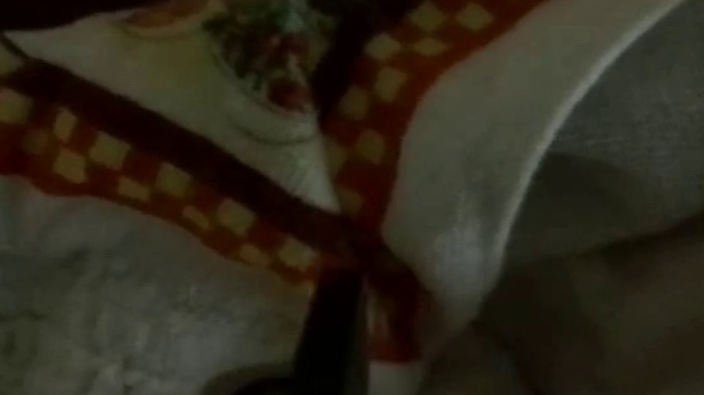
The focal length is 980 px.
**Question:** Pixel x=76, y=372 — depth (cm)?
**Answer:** 21.5 centimeters

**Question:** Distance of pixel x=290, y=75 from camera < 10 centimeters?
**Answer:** No

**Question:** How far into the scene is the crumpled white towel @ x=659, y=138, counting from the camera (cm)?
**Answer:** 21.8 centimeters

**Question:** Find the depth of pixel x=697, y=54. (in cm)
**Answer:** 21.5 centimeters

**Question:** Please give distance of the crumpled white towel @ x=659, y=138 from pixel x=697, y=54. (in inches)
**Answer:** 0.8 inches

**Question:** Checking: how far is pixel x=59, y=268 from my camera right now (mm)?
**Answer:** 217 millimeters

